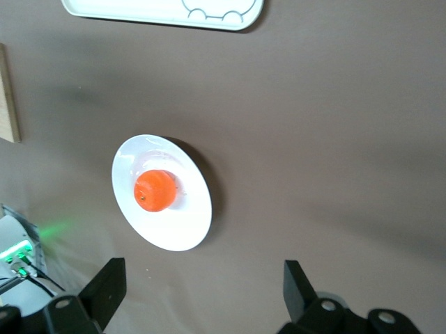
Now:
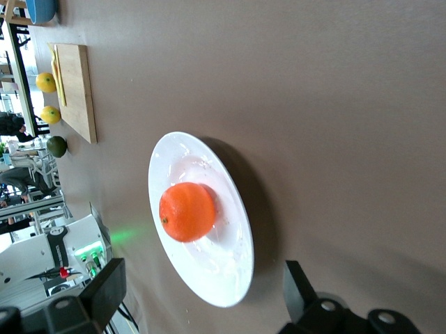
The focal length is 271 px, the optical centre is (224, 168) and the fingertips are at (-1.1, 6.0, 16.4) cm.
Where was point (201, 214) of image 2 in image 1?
[169, 190]
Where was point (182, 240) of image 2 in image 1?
[154, 210]
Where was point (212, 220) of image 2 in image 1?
[174, 194]
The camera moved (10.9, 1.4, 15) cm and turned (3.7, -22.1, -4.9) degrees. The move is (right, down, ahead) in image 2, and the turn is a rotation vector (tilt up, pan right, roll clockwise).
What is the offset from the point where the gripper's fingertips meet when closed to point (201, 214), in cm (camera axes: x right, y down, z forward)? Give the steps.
Same point in image 1: (169, 190)
Lens distortion: small
With the camera's turn undone = (169, 190) rotated by (-3.7, 22.1, 4.9) degrees = (272, 208)
Disparity in x = 272 − 201 = 71 px
Pixels from centre = 272 − 224 = 48 px
Depth = (focal length × move right − pixels from centre × move ahead) / disparity = (271 × 10.9 − 48 × 15) / 71 = (2953.9 − 720) / 71 = 2233.9 / 71 = 31.5 cm
Right of the camera = (x − centre x) × depth / focal length = (201 − 224) × 31.5 / 271 = -2.7 cm
Down from the camera = (y − centre y) × depth / focal length = (214 − 168) × 31.5 / 271 = 5.3 cm
Offset = (right, down, depth) − fingertips = (-2.7, 5.3, 31.5) − (-1.1, 6.0, 16.4) = (-1.6, -0.7, 15.1) cm
Between the fingers? no
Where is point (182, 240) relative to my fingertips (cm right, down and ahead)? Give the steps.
Same point in image 1: (154, 210)
Lens distortion: small
With the camera's turn undone = (154, 210) rotated by (-3.7, 22.1, 4.9) degrees = (256, 225)
Disparity in x = 256 − 182 = 74 px
Pixels from centre = 256 − 224 = 32 px
Depth = (focal length × move right − pixels from centre × move ahead) / disparity = (271 × 10.9 − 32 × 15) / 74 = (2953.9 − 480) / 74 = 2473.9 / 74 = 33.4 cm
Right of the camera ≈ -5.3 cm
Down from the camera ≈ 9.0 cm
Offset = (right, down, depth) − fingertips = (-5.3, 9.0, 33.4) − (-1.1, 6.0, 16.4) = (-4.2, 3.0, 17.0) cm
Between the fingers? no
